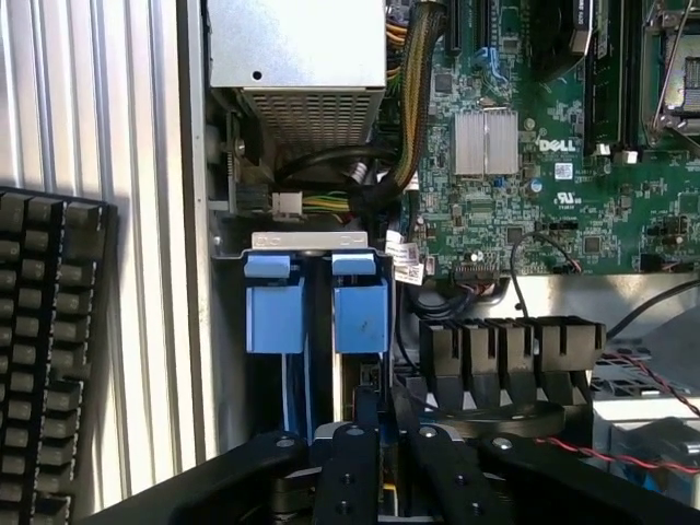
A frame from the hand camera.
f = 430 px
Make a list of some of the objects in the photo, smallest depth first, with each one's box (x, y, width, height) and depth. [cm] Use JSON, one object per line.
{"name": "silver heat sink", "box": [208, 0, 178, 156], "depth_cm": 15.2}
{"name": "black cable bundle", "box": [275, 145, 121, 39], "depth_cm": 22.0}
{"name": "black cable bundle", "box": [406, 190, 14, 53], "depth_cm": 25.5}
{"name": "black keyboard", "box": [0, 188, 116, 337], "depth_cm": 28.4}
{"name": "black memory slot", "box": [445, 0, 20, 57], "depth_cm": 29.2}
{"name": "black cable bundle", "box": [606, 280, 94, 60], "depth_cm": 29.3}
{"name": "silver heat sink", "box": [452, 110, 68, 67], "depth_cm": 29.7}
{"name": "black memory slot", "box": [474, 0, 17, 50], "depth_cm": 29.7}
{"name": "black cable bundle", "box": [406, 285, 71, 33], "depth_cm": 29.8}
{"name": "black memory slot", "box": [620, 0, 24, 149], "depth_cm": 29.9}
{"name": "black memory slot", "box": [583, 31, 15, 124], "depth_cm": 30.0}
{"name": "green motherboard", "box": [417, 0, 283, 278], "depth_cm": 31.2}

